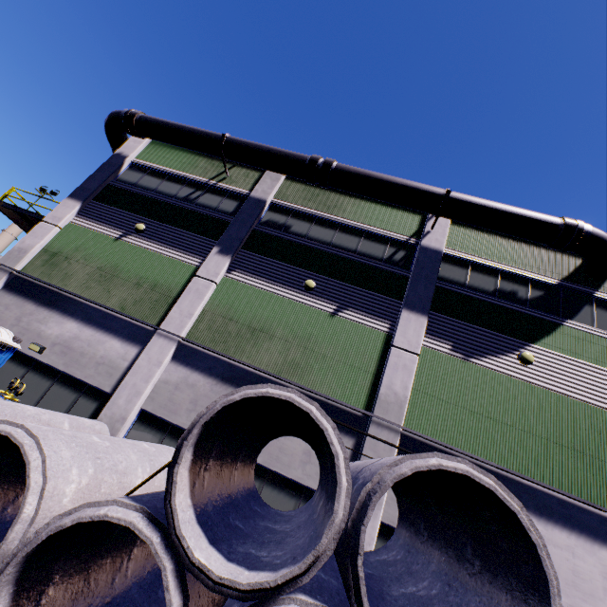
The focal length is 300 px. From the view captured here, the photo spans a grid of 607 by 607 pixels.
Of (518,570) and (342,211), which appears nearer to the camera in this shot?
(518,570)

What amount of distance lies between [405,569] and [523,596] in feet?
10.3

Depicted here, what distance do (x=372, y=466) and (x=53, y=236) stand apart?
16.0 m

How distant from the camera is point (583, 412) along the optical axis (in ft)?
31.8

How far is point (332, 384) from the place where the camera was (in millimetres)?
10195

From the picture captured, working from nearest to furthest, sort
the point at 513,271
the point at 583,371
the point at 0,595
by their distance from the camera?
the point at 0,595, the point at 583,371, the point at 513,271

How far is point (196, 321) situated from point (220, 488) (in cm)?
738

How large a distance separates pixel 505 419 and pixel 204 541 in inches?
385

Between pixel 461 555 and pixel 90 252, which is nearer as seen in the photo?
pixel 461 555

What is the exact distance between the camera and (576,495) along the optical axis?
8.62 m

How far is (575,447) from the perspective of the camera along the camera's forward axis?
9203mm

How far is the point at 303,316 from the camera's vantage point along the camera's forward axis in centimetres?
1141

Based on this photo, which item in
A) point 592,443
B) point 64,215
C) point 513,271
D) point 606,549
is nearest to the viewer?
point 606,549

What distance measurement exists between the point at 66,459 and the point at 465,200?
13739 mm

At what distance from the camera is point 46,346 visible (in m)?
11.0

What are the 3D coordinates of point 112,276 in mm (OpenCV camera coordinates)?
(-7797, -1103, 12383)

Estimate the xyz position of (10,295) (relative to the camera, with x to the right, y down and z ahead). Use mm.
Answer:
(-11584, -319, 12016)

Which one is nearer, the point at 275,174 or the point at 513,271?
the point at 513,271

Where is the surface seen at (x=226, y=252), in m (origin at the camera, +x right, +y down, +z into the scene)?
(-3.21, -2.11, 12.62)

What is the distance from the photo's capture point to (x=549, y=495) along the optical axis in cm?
862

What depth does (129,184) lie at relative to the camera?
49.7ft

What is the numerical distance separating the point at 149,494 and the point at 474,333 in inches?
430

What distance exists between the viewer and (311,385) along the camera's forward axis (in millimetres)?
10188
